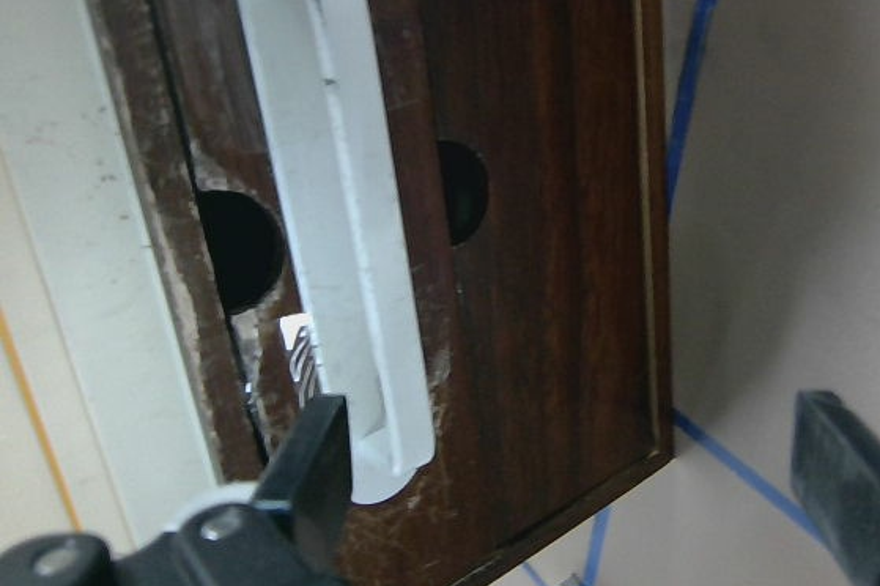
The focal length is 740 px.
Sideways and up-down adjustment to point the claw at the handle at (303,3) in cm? left 7.2; up 8.7
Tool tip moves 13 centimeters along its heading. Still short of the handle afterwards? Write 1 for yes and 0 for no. 0
